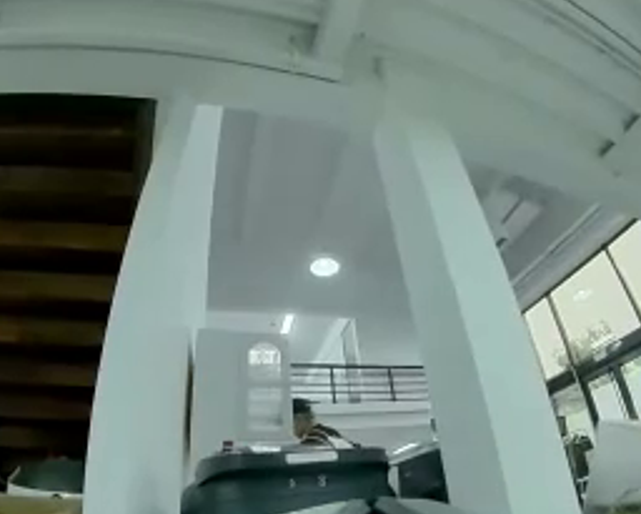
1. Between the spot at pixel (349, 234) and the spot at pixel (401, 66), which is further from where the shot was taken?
The spot at pixel (349, 234)
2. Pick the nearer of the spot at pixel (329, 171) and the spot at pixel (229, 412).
The spot at pixel (229, 412)
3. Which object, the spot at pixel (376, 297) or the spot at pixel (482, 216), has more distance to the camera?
The spot at pixel (376, 297)
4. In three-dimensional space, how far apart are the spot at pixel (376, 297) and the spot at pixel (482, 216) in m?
5.58 m
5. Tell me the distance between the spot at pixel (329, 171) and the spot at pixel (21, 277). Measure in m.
4.00 m
